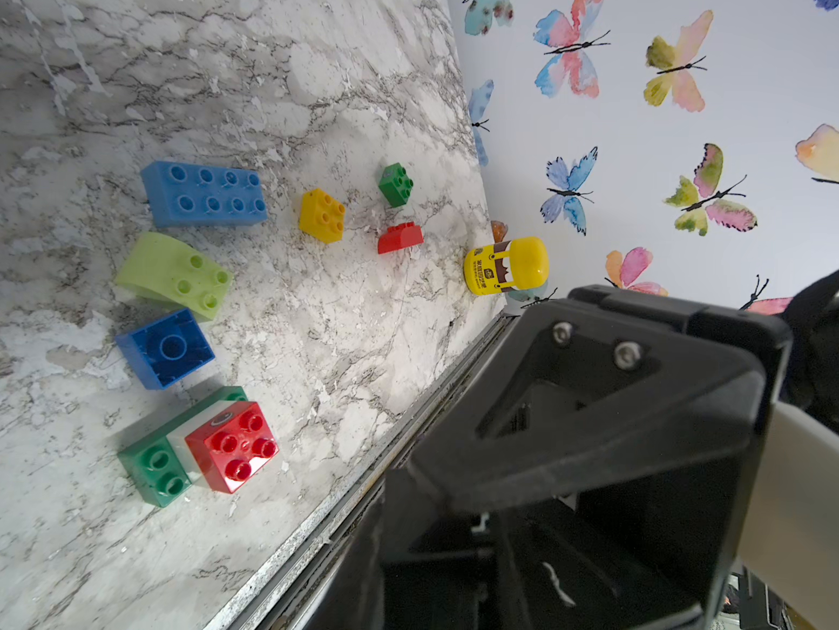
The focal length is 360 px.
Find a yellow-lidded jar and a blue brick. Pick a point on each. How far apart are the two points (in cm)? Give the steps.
Yellow-lidded jar: pixel (507, 266), depth ≈ 54.3 cm
Blue brick: pixel (197, 196), depth ≈ 22.4 cm
Gap in the image plane ≈ 25.6 cm
Depth gap = 54.3 - 22.4 = 31.9 cm
Straight-line distance = sqrt(gap in the image plane^2 + depth gap^2) = sqrt(25.6^2 + 31.9^2) = 40.9 cm
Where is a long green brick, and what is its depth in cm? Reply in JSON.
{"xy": [147, 457], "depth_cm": 18.8}
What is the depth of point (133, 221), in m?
0.21
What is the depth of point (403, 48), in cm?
50.0
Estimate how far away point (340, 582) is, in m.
0.07
